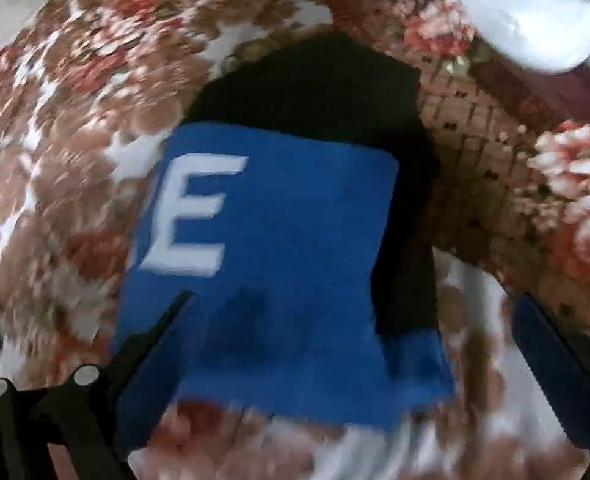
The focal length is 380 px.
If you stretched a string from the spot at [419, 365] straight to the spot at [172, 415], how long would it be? Looks like 23.9 cm.
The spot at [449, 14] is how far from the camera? About 40.7 cm from the camera.
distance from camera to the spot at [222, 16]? That's 57.4 cm.
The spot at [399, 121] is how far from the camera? Maybe 28.6 cm.
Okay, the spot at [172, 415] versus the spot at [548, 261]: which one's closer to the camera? It's the spot at [548, 261].
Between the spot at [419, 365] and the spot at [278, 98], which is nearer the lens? The spot at [419, 365] is nearer the lens.
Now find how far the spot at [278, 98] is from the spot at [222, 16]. ~39.5 cm
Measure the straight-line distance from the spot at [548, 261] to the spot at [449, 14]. It's about 36.0 cm.
